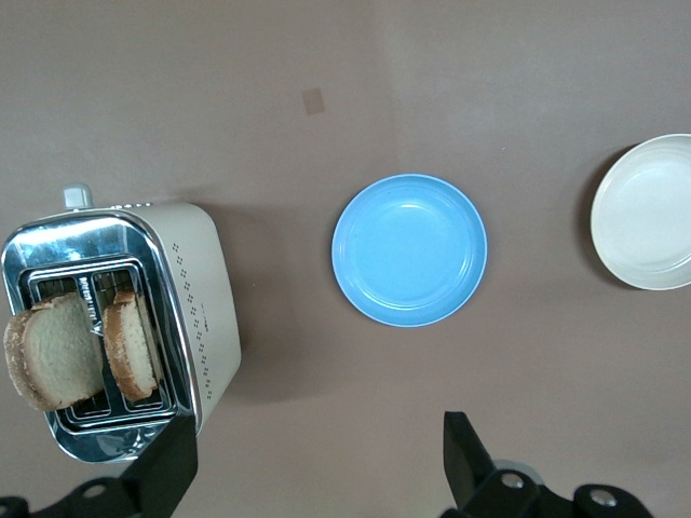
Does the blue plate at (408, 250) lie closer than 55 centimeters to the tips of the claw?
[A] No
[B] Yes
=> [B]
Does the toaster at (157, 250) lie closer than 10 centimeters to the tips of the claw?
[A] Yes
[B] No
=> [B]
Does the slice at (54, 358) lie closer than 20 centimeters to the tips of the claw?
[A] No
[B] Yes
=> [A]
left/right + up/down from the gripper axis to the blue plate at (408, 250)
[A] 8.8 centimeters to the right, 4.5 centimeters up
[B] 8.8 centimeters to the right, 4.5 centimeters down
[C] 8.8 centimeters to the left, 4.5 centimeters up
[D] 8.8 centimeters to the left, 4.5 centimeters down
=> [A]
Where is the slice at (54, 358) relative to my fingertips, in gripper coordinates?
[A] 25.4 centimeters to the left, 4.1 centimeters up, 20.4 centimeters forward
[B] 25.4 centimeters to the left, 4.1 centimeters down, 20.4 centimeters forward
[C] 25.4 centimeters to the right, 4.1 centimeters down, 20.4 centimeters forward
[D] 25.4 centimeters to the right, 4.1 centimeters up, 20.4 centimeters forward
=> [B]
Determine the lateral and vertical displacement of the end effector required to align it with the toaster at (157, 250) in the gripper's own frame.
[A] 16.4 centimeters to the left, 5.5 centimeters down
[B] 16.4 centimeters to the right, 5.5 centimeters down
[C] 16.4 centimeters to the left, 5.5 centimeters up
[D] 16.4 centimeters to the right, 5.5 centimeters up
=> [C]
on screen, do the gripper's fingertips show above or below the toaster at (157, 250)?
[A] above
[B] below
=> [B]
